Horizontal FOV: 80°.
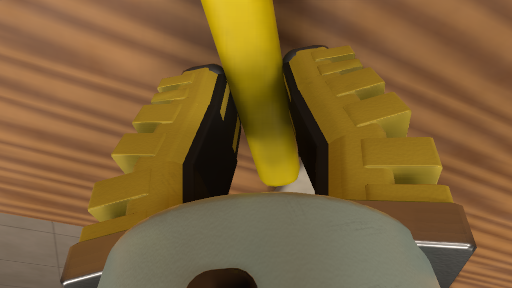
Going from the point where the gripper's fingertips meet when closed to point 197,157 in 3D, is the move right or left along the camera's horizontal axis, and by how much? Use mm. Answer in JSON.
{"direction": "left", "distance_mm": 18}

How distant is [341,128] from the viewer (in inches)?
3.06

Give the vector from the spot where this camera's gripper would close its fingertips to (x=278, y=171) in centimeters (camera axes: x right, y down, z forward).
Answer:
(0.9, 2.7, 2.8)

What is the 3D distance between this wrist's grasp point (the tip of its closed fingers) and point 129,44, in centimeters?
7.5

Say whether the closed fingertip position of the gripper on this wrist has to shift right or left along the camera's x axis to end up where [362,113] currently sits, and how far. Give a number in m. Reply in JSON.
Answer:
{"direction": "right", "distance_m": 0.026}

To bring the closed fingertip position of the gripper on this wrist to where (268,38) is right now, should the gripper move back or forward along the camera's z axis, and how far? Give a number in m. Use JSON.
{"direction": "back", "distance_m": 0.018}

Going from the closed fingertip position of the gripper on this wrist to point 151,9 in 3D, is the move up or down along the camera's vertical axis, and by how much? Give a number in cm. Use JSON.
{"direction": "up", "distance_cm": 4.4}

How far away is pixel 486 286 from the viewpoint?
38.1cm

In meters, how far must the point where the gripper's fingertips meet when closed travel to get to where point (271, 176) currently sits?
0.04

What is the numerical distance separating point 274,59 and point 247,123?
3.0 centimetres

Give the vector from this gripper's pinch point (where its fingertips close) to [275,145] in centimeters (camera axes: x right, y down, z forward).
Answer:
(0.7, 1.5, 1.5)

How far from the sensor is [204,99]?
101 mm

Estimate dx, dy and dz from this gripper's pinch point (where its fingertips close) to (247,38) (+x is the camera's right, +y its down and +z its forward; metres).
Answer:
(-0.004, -0.019, -0.021)

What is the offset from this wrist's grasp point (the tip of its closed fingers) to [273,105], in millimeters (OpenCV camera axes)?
(5, -1, 0)

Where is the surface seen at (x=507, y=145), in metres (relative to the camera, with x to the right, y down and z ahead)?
(0.162, 0.001, 0.196)

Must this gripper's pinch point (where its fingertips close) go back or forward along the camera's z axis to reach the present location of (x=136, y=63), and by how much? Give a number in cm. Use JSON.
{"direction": "forward", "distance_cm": 3.4}

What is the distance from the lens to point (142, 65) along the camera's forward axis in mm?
152

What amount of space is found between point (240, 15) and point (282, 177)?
0.268ft

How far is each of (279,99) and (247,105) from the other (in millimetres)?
12

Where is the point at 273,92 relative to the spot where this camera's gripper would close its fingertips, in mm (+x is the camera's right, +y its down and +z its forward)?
(5, -5, -4)
